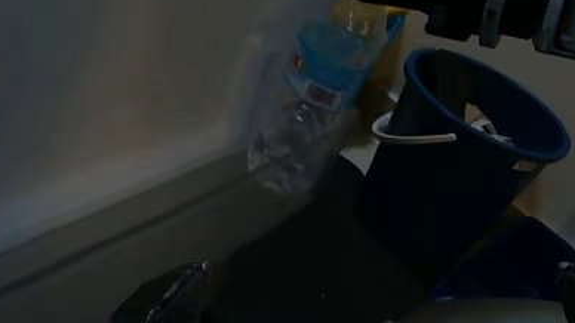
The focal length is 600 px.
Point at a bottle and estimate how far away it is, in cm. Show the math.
Position in the image: (322, 76)
Edge pixels: (276, 76), (352, 109)
Size in pixels = sqrt((352 - 276)**2 + (109 - 76)**2) = 83 px
True size ~ 6.2 cm
Distance = focal length * true size / size in pixels = 600 * 6.2 / 83 = 44.8 cm
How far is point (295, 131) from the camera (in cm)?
46.2
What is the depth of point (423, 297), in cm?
94.7
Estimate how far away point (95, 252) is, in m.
0.388
